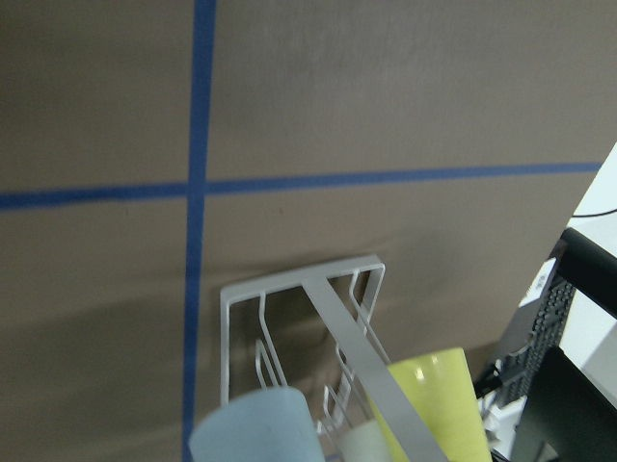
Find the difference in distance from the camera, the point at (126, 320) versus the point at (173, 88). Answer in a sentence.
Subtracting the depth of the point at (173, 88) from that of the point at (126, 320) gives 7.2cm.
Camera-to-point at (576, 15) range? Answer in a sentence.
From where the picture was taken, the point at (576, 15) is about 30.5cm away.
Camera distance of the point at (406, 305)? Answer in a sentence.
Measured from the camera, the point at (406, 305) is 43.0cm away.
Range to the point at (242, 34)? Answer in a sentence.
The distance between the lens and the point at (242, 34) is 21.7cm.
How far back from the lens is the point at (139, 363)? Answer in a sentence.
Measured from the camera, the point at (139, 363) is 31.8cm away.
